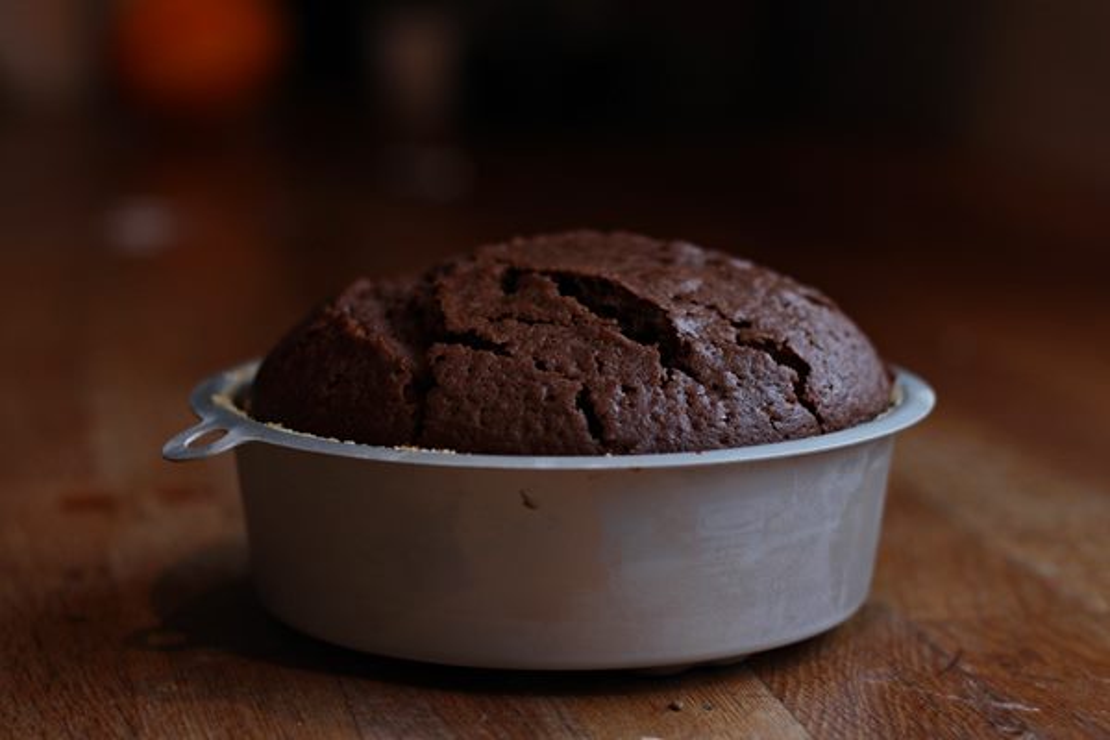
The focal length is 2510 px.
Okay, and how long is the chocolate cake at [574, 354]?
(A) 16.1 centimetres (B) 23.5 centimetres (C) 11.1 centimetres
A
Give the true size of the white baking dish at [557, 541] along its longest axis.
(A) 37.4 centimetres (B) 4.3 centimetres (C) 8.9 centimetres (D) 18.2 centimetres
D
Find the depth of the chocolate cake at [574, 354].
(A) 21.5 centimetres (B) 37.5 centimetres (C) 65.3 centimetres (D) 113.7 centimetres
C
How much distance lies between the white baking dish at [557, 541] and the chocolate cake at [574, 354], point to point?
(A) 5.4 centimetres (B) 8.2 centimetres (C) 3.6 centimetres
A
